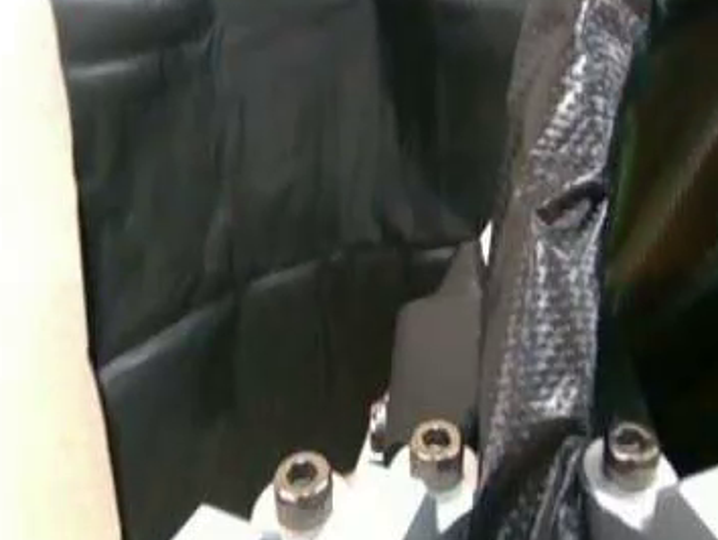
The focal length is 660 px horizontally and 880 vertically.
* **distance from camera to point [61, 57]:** 28.4cm.
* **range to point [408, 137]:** 40.5cm.
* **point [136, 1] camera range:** 30.9cm.
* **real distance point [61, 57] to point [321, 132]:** 14.8cm.
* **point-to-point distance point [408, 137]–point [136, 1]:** 16.5cm.
